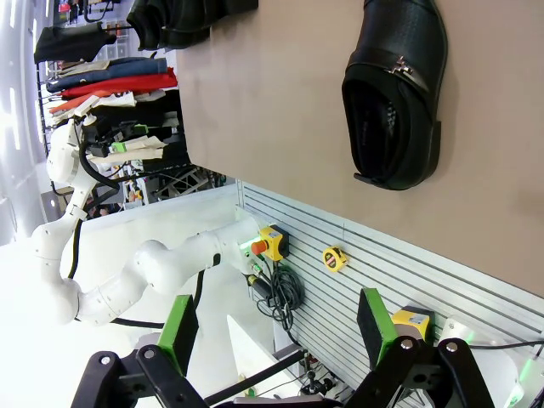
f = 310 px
Which is closer to where the photo was taken from, the spot at column 262, row 238 or the spot at column 434, row 235?
Answer: spot at column 434, row 235
What distance separates the spot at column 63, row 390 from the camera in centimetres? Roughly is fine. Number only.
Answer: 121
How far from the camera would you say the spot at column 298, row 148 is in centimetres? Roughly is fine. Number only.
Answer: 53
I'd like to know which is nearer the camera: the spot at column 369, row 211 or the spot at column 27, row 184.
Answer: spot at column 369, row 211
Work out how far the spot at column 178, row 122 is from the camera's viewpoint. Report lengths in centimetres. Roughly is fine. Number only.
Answer: 186
